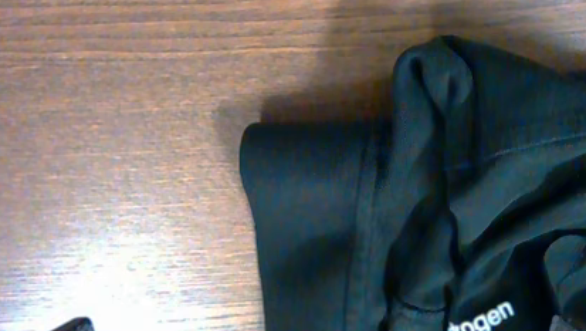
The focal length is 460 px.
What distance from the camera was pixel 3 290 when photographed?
27.2 centimetres

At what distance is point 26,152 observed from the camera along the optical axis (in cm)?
24.2

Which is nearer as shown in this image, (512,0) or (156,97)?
(512,0)

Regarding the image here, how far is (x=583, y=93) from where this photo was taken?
0.176 m

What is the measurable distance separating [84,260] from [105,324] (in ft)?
0.142

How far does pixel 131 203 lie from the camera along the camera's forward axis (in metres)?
0.247

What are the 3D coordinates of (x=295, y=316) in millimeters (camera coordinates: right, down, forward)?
(2, 75, 229)

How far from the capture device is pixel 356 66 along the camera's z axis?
0.703ft

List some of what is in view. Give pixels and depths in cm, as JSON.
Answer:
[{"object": "black T-shirt", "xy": [582, 176], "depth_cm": 18.4}]

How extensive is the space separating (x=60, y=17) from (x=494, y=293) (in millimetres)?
239

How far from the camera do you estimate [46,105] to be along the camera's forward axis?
0.233 meters

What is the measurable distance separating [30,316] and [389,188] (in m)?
0.224

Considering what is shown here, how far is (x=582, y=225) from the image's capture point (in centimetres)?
19.4

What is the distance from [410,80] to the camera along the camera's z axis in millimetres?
189

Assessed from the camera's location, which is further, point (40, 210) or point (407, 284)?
point (40, 210)

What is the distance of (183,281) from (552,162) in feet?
0.646

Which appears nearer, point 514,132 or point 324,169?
point 514,132

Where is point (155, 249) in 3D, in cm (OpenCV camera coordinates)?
(-7.4, 4.6, 25.5)
